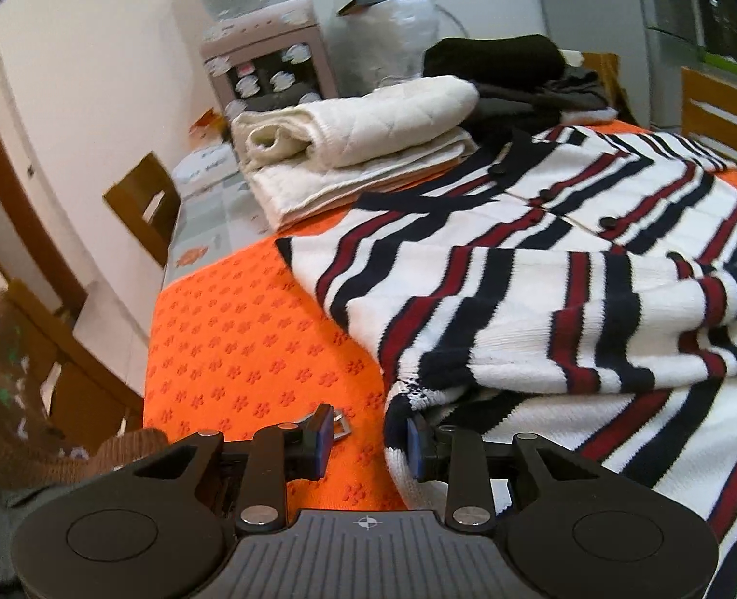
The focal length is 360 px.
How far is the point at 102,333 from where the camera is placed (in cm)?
199.9

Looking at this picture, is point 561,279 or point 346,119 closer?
point 561,279

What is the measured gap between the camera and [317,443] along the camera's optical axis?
0.330 feet

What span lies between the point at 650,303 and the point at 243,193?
0.576 metres

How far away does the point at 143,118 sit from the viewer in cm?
77.4

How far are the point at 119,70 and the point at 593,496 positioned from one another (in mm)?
1170

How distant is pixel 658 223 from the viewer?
0.242 metres

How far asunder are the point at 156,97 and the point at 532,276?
1029mm

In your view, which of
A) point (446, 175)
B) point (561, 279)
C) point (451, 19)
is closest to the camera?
point (561, 279)

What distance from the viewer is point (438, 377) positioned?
14.4 centimetres

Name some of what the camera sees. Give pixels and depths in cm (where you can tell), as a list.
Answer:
- brown knit (15, 423)
- white cardigan (542, 298): 20.5 cm
- belt buckle (340, 421)
- orange cloth (246, 335): 27.0 cm

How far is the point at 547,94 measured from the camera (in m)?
0.446

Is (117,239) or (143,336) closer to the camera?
(117,239)

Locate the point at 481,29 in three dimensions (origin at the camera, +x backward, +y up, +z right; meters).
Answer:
(-0.999, 0.986, 0.405)

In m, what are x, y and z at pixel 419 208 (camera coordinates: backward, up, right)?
(-0.320, 0.082, 0.046)

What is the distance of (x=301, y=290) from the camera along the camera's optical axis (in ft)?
0.972

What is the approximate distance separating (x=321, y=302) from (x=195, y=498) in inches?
7.68

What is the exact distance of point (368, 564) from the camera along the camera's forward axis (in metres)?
0.046
